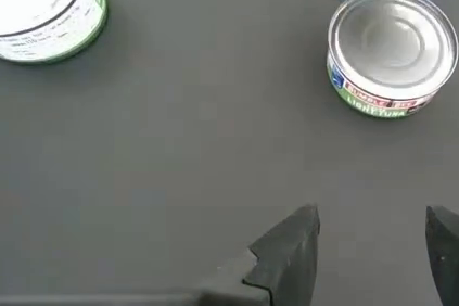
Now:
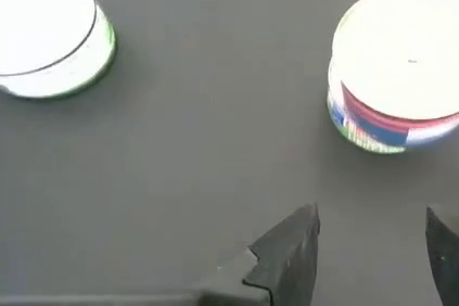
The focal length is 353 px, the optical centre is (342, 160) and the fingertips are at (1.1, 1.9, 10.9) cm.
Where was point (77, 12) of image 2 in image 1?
out of view
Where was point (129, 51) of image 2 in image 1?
[121, 14]
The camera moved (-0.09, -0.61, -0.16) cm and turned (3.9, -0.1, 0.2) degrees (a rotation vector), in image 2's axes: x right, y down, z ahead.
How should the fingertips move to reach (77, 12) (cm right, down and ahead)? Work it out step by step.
Match in image 1: out of view, so can't triangulate
Depth ~ 22.7 cm
Right of the camera ~ -17.3 cm
Down from the camera ~ -9.7 cm
From the fingertips = (right, down, depth) - fingertips = (-17.3, -9.7, 22.7) - (1.1, 1.9, 10.9) = (-18.4, -11.6, 11.8) cm
Between the fingers? no
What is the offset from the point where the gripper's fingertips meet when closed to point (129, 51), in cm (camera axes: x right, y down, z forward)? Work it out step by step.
Match in image 1: (121, 14)
Lens distortion: small
Without the rotation = (121, 14) rotated by (-3.9, 0.1, -0.2) degrees = (127, 42)
Shift in y = 42 - 51 = -9 px, too small to triangulate
Depth ~ 25.5 cm
Right of the camera ~ -15.6 cm
Down from the camera ~ -8.0 cm
From the fingertips = (right, down, depth) - fingertips = (-15.6, -8.0, 25.5) - (1.1, 1.9, 10.9) = (-16.7, -9.9, 14.6) cm
Between the fingers? no
